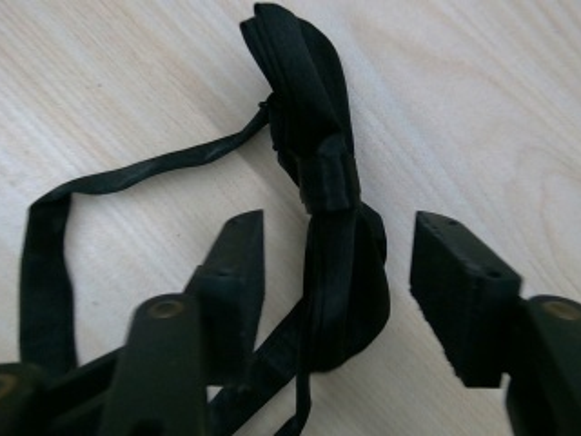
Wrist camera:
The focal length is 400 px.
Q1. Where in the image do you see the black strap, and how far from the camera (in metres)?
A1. (320,182), 0.092 m

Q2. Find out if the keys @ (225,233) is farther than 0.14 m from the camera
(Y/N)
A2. No keys in view, so I can't say.

